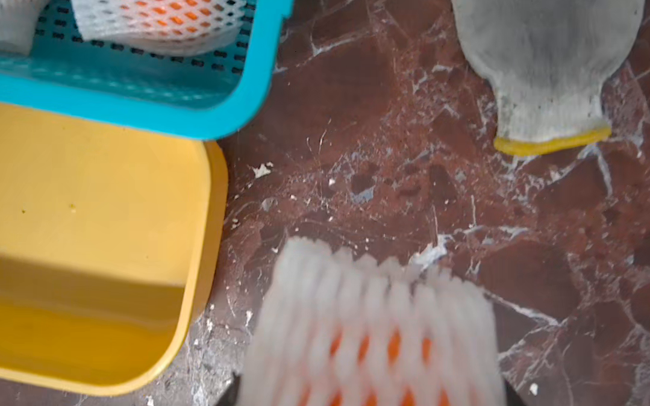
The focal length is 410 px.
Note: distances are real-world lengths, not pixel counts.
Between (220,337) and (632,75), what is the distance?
0.35 m

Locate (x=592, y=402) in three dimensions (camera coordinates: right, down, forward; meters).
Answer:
(0.192, 0.131, 0.285)

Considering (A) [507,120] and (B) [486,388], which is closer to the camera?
(B) [486,388]

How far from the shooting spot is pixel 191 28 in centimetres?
25.6

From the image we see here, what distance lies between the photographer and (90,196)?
0.32m

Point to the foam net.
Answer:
(364,292)

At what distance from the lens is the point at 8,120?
0.32 meters

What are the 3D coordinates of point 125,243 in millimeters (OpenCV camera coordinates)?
(-144, 25, 319)

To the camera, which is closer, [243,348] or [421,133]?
[421,133]

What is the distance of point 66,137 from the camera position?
0.32 m

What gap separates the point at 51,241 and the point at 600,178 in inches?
15.78

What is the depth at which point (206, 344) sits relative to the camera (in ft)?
1.05

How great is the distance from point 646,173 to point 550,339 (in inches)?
5.16

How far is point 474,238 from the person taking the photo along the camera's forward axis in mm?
287

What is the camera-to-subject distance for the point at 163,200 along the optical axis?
1.028 feet

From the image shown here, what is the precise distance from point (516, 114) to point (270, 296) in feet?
0.80

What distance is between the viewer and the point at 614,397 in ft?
0.93
